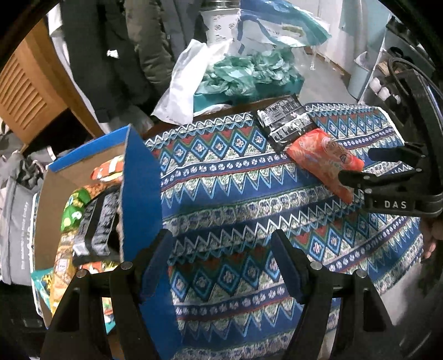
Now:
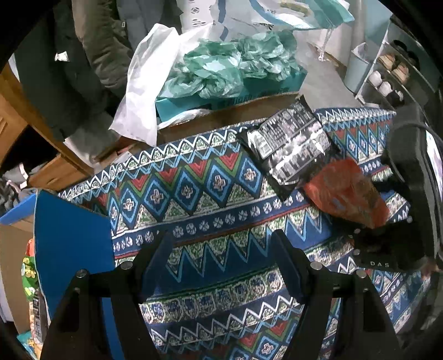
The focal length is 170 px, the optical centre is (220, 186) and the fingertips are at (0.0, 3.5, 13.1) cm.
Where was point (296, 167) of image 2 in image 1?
[286, 133]
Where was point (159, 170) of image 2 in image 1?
[201, 134]
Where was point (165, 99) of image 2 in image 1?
[200, 95]
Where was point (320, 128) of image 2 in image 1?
[304, 112]
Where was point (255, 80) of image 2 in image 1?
[264, 85]
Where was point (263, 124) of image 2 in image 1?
[267, 107]
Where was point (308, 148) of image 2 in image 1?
[295, 123]
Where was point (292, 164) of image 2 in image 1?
[284, 131]
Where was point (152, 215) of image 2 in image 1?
[196, 157]
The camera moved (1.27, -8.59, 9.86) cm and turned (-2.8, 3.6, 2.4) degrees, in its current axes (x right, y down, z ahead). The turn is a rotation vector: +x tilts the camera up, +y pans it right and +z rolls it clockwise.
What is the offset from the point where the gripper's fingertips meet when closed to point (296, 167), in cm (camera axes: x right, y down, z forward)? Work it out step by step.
In image 1: (286, 133)
Lens distortion: too large to triangulate
Estimated depth ≈ 16.8 cm
Right of the camera ≈ 8.1 cm
Down from the camera ≈ -2.0 cm
From the fingertips = (right, down, depth) − fingertips = (8.1, -2.0, 16.8) − (0.0, 3.5, 13.1) = (8.1, -5.5, 3.7) cm
Would closing now pinch that exact spot? no
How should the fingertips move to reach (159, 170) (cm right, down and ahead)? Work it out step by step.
In image 1: (201, 134)
Lens distortion: small
With the camera's turn undone = (201, 134) rotated by (2.8, -3.6, -2.4) degrees = (187, 125)
Parallax in y = 125 − 170 = -45 px
Pixels from centre = 125 − 186 = -61 px
Depth = (focal length × move down − pixels from centre × move ahead) ÷ parallax = (170 × (-8.59) − (-61) × 9.86) ÷ (-45) = (-1460.3 − (-601.46)) ÷ (-45) = -858.84 ÷ (-45) = 19.1 cm
Right of the camera ≈ -7.2 cm
Down from the camera ≈ -1.9 cm
From the fingertips = (right, down, depth) − fingertips = (-7.2, -1.9, 19.1) − (0.0, 3.5, 13.1) = (-7.2, -5.4, 6.0) cm
Would closing now pinch that exact spot? no
